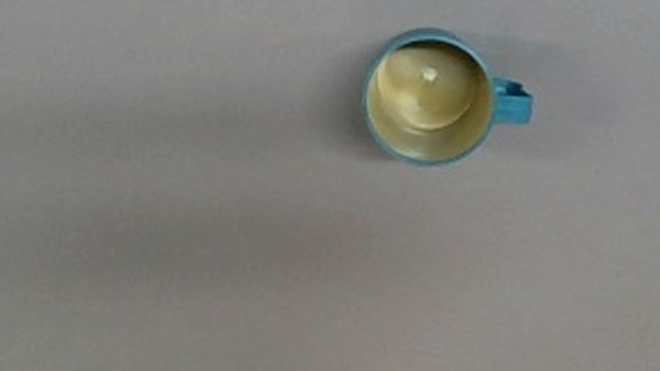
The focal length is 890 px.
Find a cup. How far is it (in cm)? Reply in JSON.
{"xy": [434, 99], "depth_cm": 63.5}
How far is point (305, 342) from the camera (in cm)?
67.8
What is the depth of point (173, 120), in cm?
65.2
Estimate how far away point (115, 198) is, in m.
0.664
